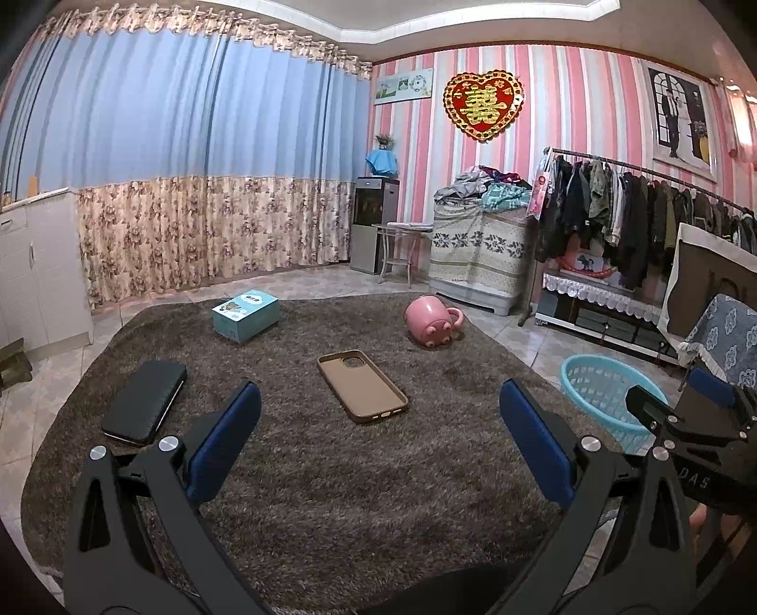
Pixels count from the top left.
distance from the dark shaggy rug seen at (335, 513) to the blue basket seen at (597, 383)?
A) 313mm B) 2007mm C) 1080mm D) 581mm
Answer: D)
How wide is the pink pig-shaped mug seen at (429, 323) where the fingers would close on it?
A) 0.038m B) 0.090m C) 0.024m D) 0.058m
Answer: B)
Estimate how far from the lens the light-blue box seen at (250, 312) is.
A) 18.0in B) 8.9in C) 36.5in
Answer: A)
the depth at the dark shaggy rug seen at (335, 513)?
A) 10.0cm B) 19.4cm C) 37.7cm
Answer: B)
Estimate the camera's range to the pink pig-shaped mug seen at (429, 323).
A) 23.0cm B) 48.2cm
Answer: B)
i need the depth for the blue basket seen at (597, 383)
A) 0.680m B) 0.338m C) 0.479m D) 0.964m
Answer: C)
